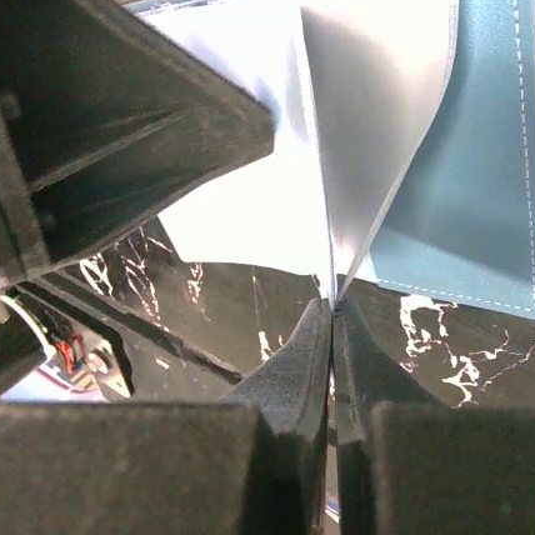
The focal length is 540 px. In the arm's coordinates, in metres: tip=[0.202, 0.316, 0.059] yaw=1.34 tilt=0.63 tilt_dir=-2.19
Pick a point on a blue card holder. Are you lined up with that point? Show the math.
Blue card holder: pixel (454, 234)
Going straight down, the gripper lands at: (404, 233)
Gap right in the picture ≈ 0.016 m
Gap up in the picture ≈ 0.006 m
Picture right, in the arm's axes = (cos(yaw), sin(yaw)) = (cos(1.34), sin(1.34)) = (0.229, 0.973)
Picture up, in the arm's axes = (-sin(yaw), cos(yaw)) = (-0.973, 0.229)
Move = gap right * picture right + gap up * picture up = 0.016 * (0.229, 0.973) + 0.006 * (-0.973, 0.229) = (-0.002, 0.017) m
Target = tip + move = (0.202, 0.316) + (-0.002, 0.017) = (0.200, 0.333) m
Distance to move = sqrt((-0.002)^2 + 0.017^2) = 0.017 m
Lined up (within 0.02 m)? 0.017 < 0.02, so yes
